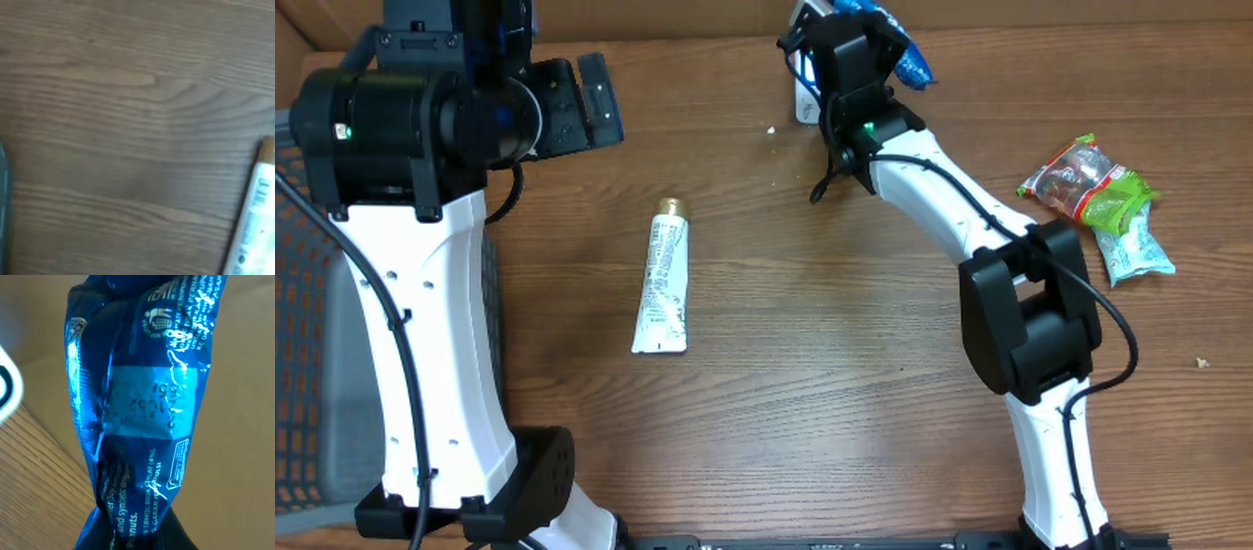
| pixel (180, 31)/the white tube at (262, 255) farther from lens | pixel (180, 31) |
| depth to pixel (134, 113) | 49.7 cm |
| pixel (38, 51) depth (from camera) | 52.2 cm |
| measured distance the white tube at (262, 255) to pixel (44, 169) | 22.0 cm |
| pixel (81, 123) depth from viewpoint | 50.4 cm |
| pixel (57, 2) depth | 52.8 cm |
